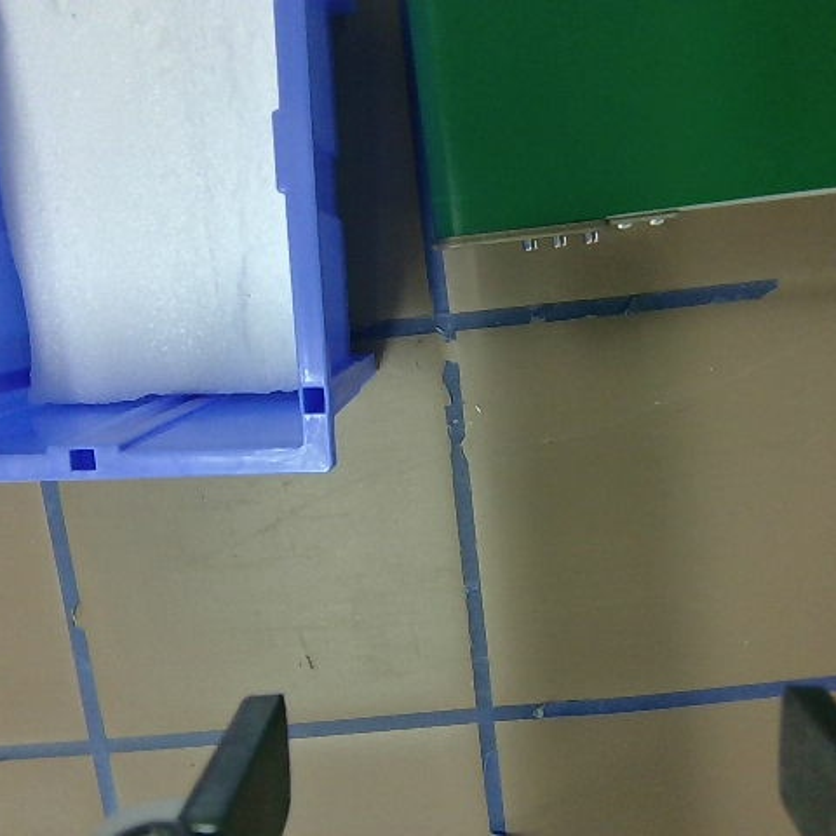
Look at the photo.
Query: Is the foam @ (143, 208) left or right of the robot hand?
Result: Aligning the TCP with the foam @ (143, 208) requires a shift to the left.
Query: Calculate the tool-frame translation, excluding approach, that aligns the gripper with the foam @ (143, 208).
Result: The sideways and vertical offset from the gripper's axis to the foam @ (143, 208) is 6.8 in to the left and 5.3 in up.
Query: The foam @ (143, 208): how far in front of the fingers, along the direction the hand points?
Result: Only counting the approach direction, the foam @ (143, 208) is forward of the fingertip plane by 10.1 in.
